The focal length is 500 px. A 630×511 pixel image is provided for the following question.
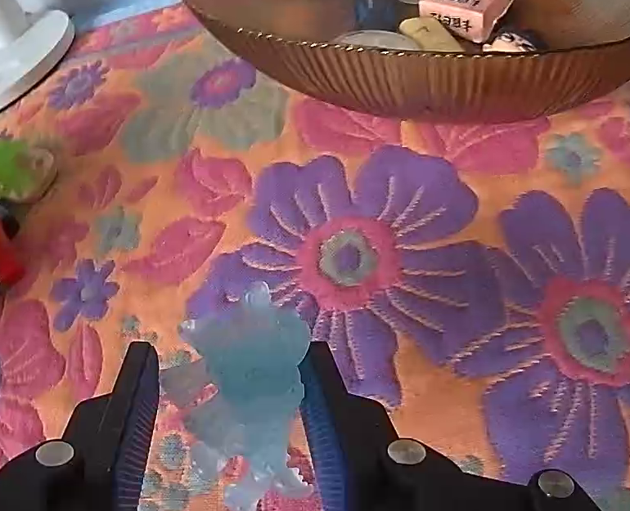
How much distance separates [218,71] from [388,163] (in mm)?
130

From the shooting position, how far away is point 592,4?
0.812ft

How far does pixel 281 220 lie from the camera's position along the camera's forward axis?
0.663ft

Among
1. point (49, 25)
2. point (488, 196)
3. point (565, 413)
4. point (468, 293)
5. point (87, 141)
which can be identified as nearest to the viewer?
point (565, 413)

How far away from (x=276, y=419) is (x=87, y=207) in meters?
0.160

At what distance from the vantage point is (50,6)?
1.349 ft

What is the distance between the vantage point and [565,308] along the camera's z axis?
0.525 feet

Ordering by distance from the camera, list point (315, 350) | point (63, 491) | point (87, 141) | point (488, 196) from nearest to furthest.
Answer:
point (63, 491) < point (315, 350) < point (488, 196) < point (87, 141)

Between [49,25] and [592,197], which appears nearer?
[592,197]

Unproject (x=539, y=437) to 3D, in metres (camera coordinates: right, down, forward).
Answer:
(0.070, 0.055, 0.137)

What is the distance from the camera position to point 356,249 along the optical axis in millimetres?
189

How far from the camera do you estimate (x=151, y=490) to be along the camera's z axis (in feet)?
0.467

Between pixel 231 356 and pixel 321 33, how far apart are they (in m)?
0.226

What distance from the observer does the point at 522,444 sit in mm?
136

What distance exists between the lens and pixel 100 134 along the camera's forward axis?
10.36 inches

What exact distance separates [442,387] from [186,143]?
170mm

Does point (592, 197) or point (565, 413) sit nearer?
point (565, 413)

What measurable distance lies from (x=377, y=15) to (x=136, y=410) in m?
0.261

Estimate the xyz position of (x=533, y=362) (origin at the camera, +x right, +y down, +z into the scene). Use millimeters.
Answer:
(72, 35, 151)

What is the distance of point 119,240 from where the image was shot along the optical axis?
0.211 m

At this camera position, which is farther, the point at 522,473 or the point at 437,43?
the point at 437,43

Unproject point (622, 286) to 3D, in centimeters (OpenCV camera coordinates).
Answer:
(11.4, 1.3, 16.0)
